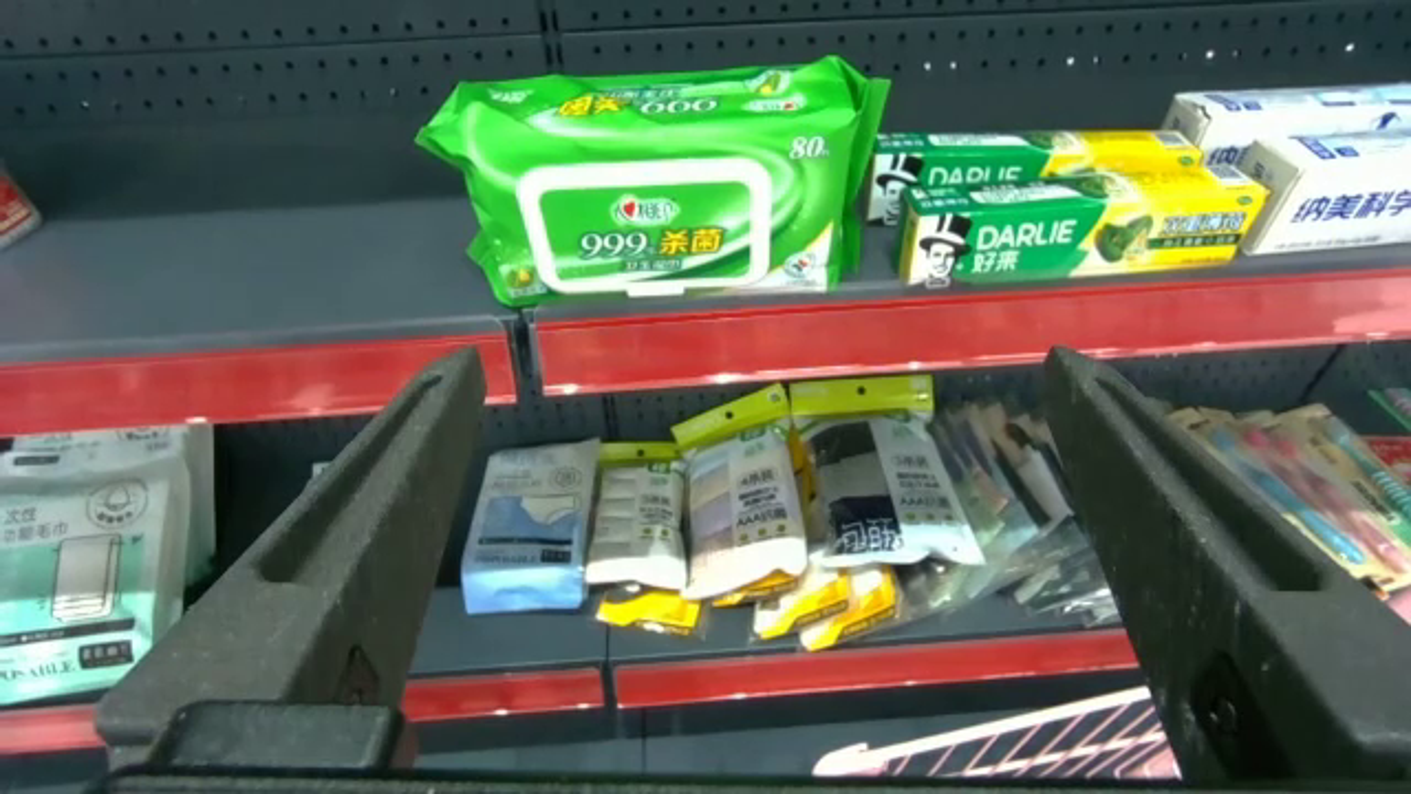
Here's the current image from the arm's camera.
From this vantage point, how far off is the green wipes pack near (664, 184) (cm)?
~32.4 centimeters

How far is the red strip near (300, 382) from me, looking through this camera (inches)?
~15.1 inches

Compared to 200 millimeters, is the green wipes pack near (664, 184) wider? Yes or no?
No

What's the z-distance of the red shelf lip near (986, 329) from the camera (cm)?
~40.5 centimeters

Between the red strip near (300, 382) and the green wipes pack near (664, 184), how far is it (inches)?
~8.7 inches

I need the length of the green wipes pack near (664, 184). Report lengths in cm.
~18.2 centimeters

